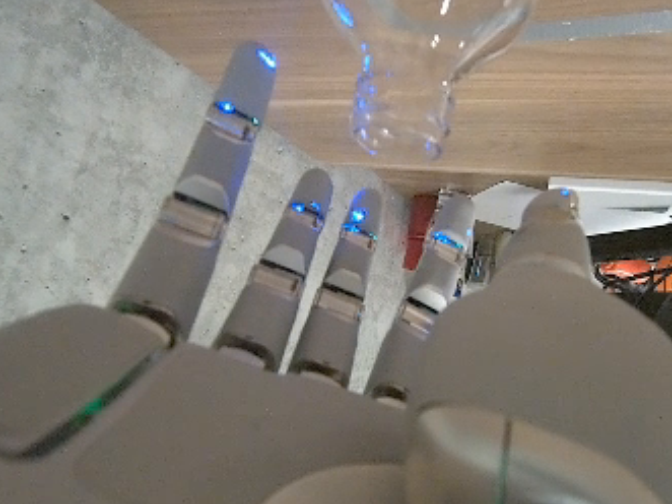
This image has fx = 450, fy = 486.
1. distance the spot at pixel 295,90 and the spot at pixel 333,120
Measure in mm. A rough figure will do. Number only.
61
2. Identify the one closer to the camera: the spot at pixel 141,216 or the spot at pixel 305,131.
spot at pixel 141,216
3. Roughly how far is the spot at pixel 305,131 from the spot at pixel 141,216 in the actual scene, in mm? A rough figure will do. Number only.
208
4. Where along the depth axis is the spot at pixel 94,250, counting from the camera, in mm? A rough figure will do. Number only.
398
